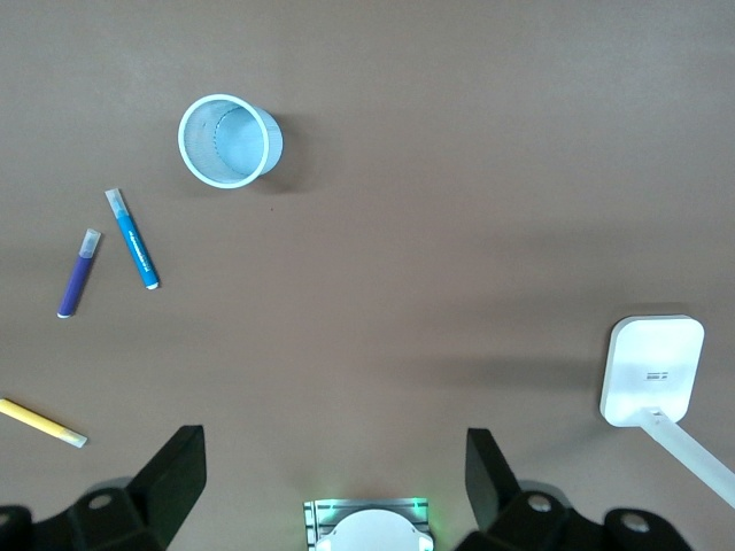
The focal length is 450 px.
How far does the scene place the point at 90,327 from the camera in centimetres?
60.6

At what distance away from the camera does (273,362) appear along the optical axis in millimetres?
621

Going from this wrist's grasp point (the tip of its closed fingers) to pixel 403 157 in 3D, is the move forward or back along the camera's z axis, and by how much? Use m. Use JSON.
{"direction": "forward", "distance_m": 0.374}

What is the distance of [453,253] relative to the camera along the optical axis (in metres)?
0.574

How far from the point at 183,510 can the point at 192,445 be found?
0.72 inches

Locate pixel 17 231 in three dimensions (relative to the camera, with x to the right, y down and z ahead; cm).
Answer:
(-45.2, -5.9, 56.5)

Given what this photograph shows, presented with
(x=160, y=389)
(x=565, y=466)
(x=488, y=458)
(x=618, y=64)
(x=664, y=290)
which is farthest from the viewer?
(x=565, y=466)

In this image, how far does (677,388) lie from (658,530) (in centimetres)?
64.0

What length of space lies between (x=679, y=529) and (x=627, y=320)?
40.2 cm

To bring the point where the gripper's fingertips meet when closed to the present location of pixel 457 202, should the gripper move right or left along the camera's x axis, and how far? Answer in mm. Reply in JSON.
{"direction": "right", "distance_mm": 120}

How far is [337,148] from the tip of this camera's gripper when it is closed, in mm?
429

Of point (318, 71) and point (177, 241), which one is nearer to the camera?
point (318, 71)

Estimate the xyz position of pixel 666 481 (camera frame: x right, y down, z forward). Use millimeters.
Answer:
(462, 318, 685)

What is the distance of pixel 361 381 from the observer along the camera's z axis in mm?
631

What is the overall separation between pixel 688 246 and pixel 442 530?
559 mm

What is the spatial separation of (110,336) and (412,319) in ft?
1.368

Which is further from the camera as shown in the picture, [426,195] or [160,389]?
[160,389]

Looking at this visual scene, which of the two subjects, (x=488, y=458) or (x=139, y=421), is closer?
(x=488, y=458)

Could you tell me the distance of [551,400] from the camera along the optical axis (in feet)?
2.101

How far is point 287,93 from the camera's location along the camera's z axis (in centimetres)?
51.5

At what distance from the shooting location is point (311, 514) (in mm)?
705

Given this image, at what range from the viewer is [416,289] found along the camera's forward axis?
1.933 feet

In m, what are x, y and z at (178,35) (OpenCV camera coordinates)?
(-0.216, -0.273, 0.496)

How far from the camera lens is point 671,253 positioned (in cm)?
57.4

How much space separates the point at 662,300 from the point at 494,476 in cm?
59.8

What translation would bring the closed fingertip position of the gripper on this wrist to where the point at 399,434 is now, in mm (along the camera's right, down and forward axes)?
(54, 174, 495)

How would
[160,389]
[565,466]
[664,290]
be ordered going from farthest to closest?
1. [565,466]
2. [160,389]
3. [664,290]
